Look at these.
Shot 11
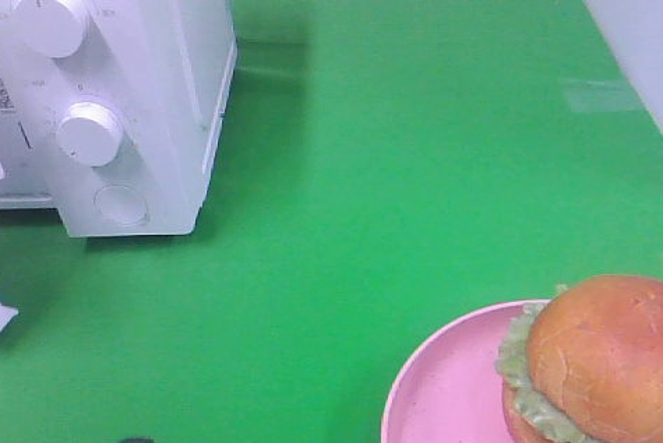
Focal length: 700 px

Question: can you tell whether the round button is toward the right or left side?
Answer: left

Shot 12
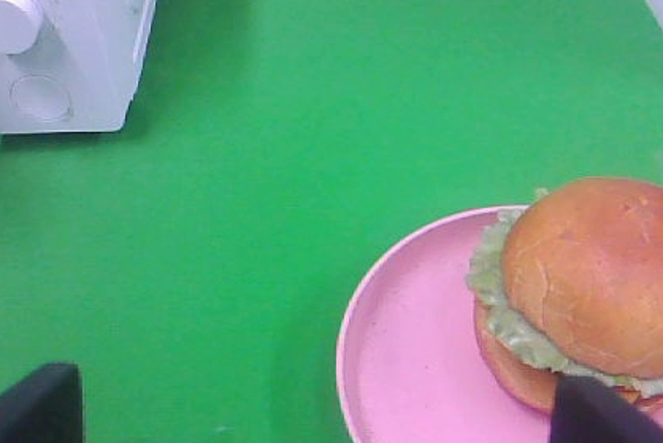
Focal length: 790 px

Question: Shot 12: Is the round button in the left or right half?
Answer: left

